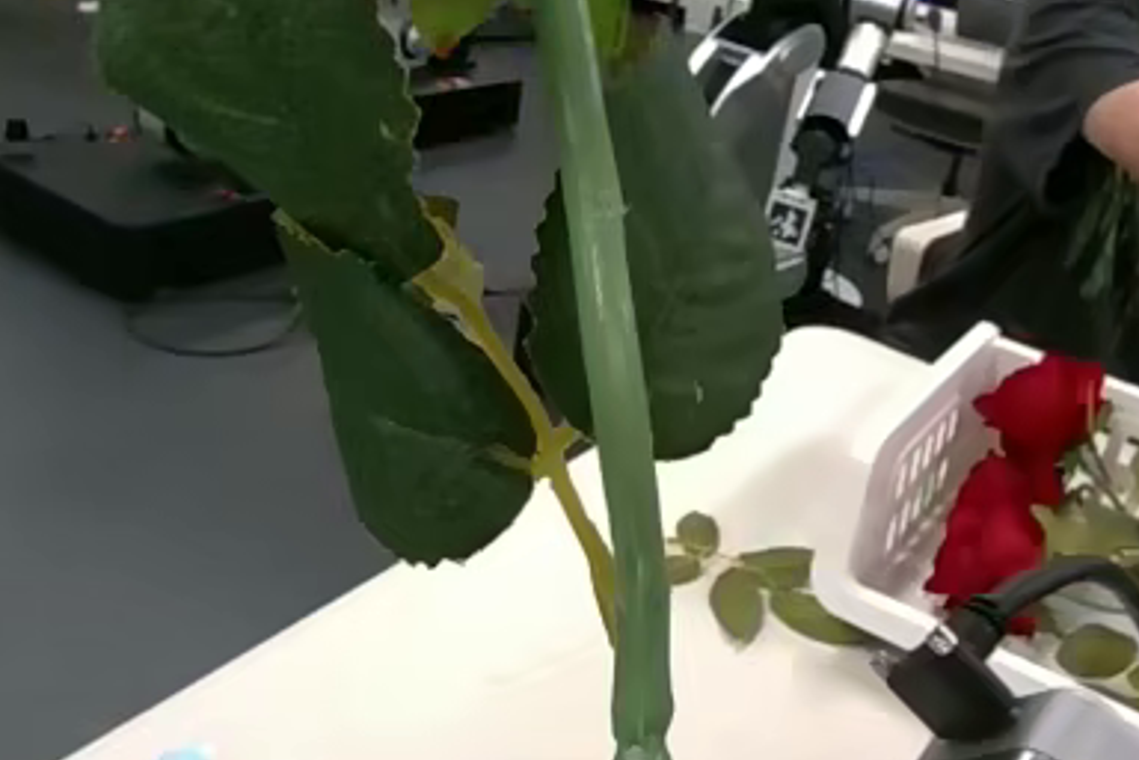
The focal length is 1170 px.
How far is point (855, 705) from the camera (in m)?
0.642
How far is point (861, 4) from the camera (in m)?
2.118
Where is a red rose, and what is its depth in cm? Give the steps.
Position in the image: (1051, 408)
Opposite edges: (1003, 438), (1102, 372)
Span in the image = √((1102 - 1003)² + (438 - 372)²) = 119 px
Actual span ≈ 8.5 cm
Depth = focal length × actual span / span in the image = 1170 × 8.5 / 119 = 83.6 cm
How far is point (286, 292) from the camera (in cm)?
271.0
